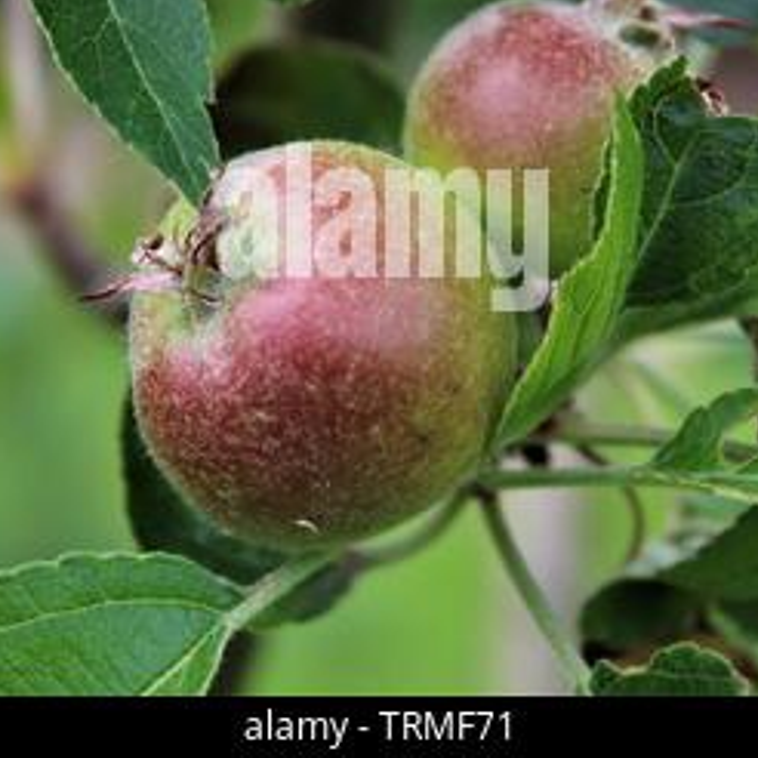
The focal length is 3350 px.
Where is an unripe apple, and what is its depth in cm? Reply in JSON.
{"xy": [312, 352], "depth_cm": 30.5}
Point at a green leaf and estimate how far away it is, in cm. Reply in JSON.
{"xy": [78, 630], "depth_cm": 32.1}
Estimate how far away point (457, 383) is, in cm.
31.2
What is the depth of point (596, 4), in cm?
33.9
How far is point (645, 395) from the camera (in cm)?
40.3
